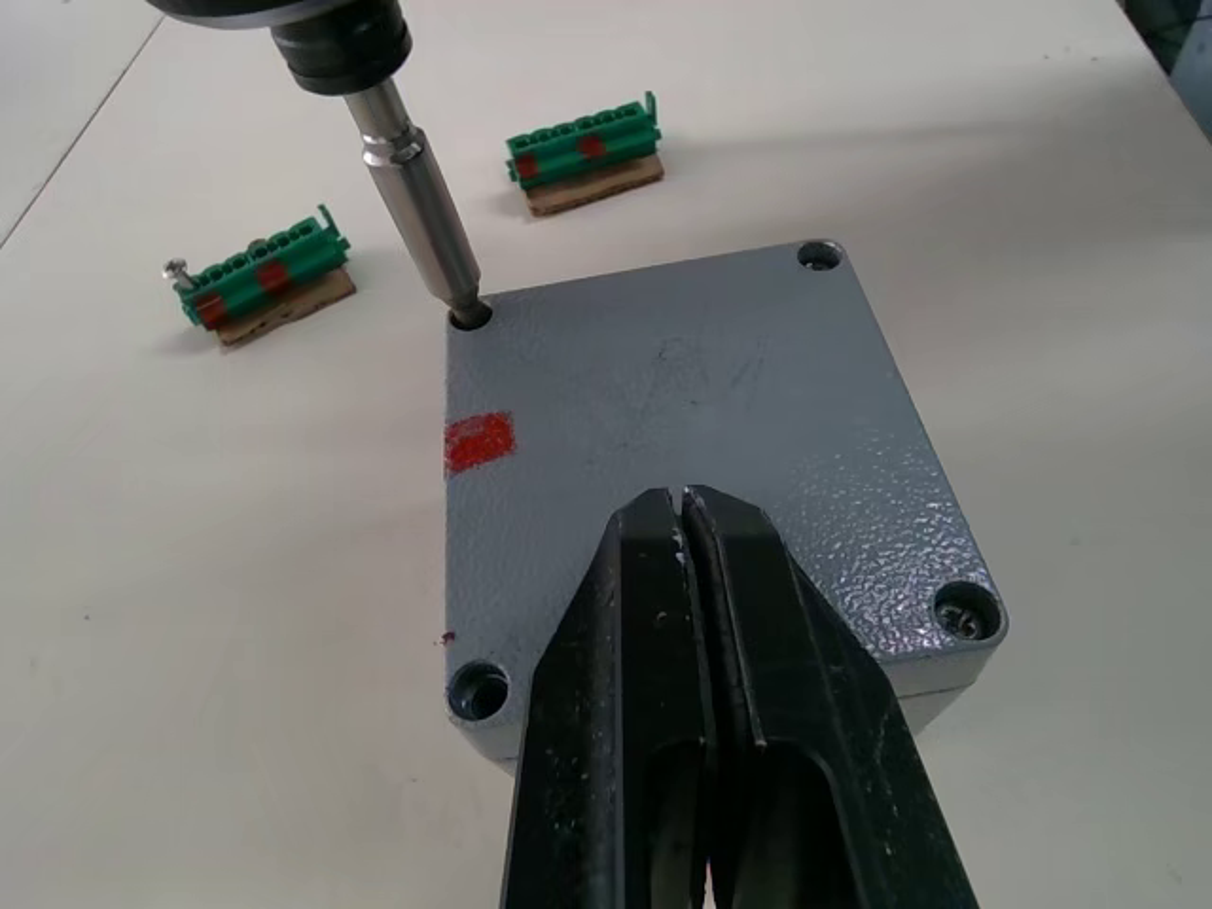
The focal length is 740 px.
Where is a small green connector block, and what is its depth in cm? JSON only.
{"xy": [557, 152], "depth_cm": 22.7}
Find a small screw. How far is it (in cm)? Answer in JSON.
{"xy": [175, 273], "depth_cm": 20.2}
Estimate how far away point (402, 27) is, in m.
0.090
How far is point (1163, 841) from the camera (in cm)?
12.8
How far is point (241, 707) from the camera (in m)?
0.158
